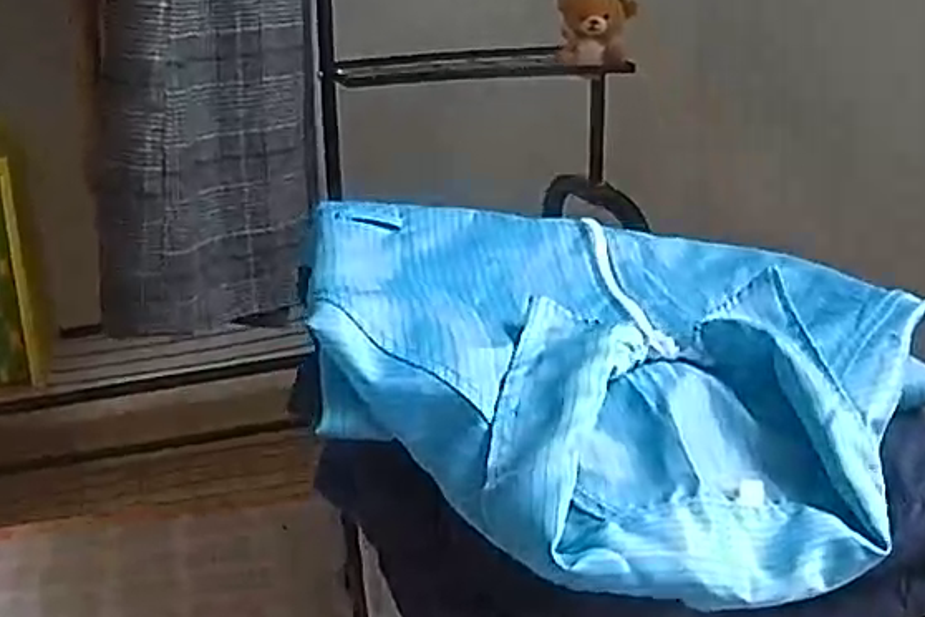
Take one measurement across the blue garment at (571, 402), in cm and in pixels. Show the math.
True size ≈ 25.5 cm
Endpoints: (318, 356), (879, 458)
Apparent size = √((879 − 318)² + (458 − 356)²) = 570 px
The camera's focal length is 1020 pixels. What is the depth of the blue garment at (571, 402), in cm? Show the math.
Depth = focal length × true size / apparent size = 1020 × 25.5 / 570 = 45.6 cm
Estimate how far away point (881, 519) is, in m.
0.403
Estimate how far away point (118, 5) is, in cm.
85.5
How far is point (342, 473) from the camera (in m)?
0.490
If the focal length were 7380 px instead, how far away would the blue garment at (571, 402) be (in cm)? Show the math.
Depth = focal length × true size / apparent size = 7380 × 25.5 / 570 = 330.2 cm
